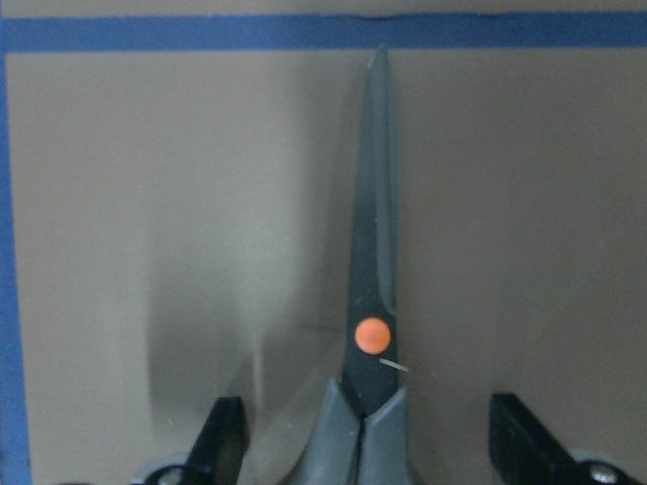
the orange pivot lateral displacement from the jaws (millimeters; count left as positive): -1
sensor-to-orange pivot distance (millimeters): 135
